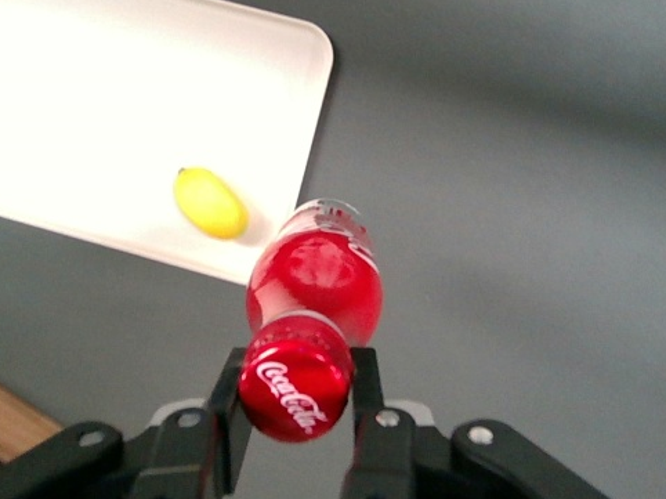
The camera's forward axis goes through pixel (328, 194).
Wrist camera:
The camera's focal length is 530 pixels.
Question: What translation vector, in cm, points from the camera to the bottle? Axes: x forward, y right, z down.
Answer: (17.0, -0.5, 3.3)

